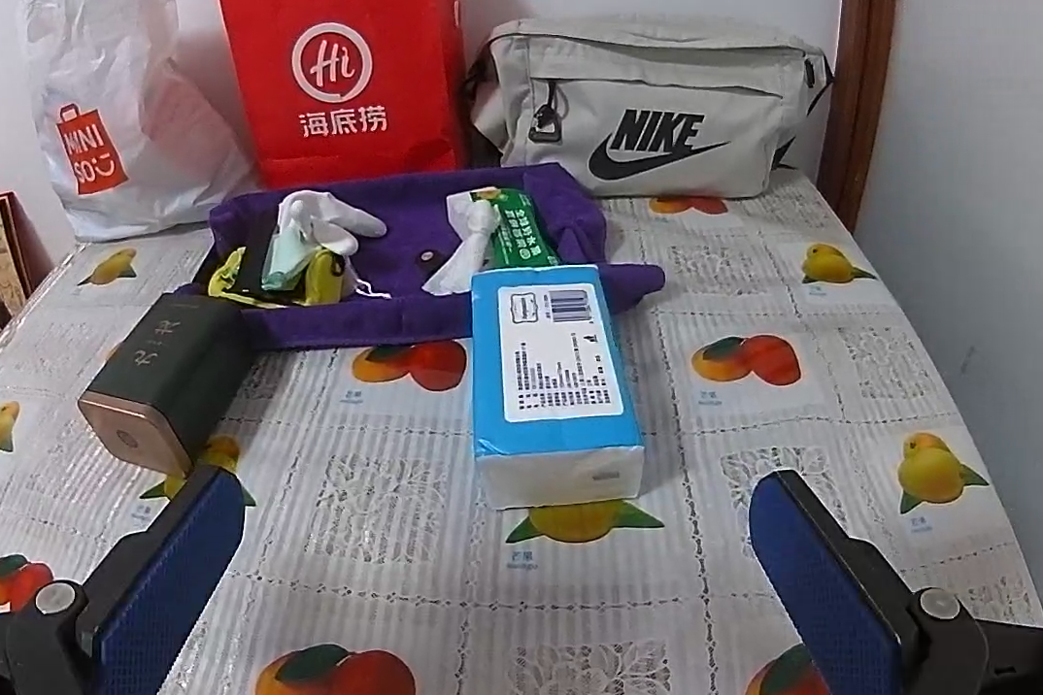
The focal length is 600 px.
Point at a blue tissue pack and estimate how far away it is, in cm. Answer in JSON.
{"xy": [558, 435], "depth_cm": 30.3}
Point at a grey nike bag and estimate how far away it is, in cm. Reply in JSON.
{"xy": [644, 106], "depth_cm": 55.0}
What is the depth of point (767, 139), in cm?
56.3
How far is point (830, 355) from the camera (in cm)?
40.4
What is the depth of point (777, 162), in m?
0.674
